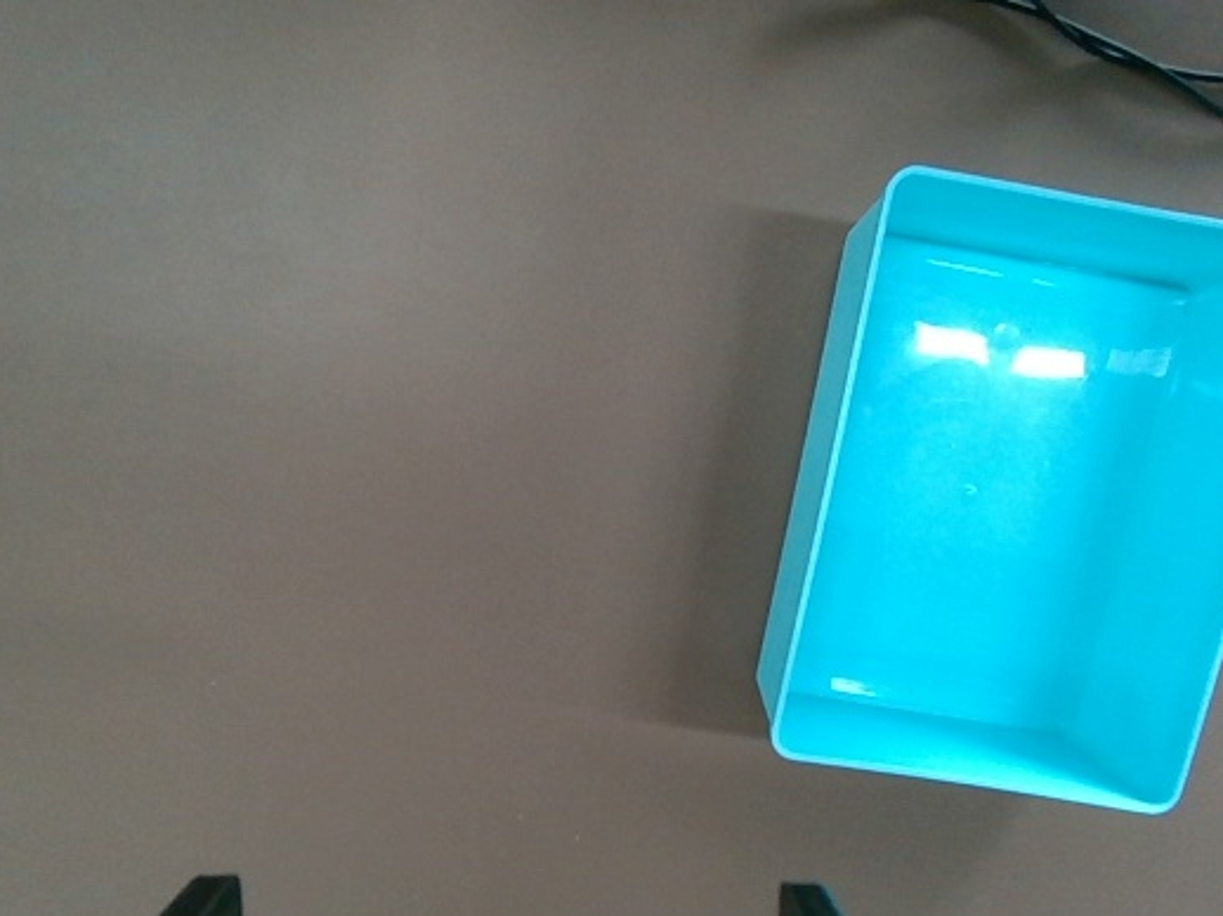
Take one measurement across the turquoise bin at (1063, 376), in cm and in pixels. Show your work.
Real size ≈ 31.9 cm
Edges: (981, 785), (1102, 200)
Size in pixels = √((1102 - 981)² + (785 - 200)²) = 597 px
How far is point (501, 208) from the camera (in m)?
0.56
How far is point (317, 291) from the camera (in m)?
0.57
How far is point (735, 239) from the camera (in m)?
0.56
